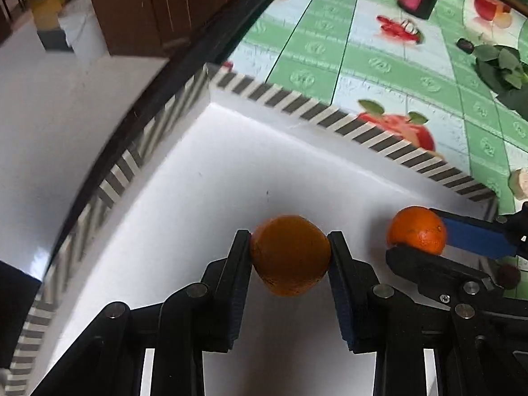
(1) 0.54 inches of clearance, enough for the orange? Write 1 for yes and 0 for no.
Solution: 0
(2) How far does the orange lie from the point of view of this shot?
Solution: About 3.9 inches
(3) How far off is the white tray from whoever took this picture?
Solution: About 6.9 inches
